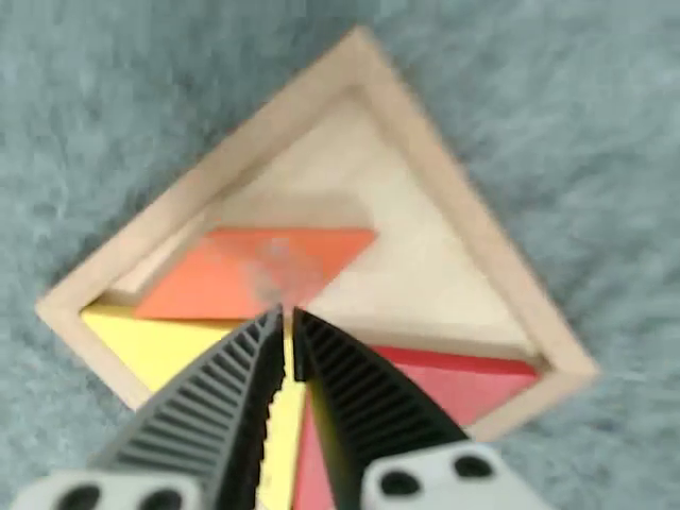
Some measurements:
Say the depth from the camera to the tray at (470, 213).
around 0.140 m

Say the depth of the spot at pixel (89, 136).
around 0.142 m

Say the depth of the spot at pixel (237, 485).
around 0.081 m

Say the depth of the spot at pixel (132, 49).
around 0.135 m

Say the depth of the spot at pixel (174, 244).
around 0.149 m

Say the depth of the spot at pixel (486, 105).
around 0.134 m

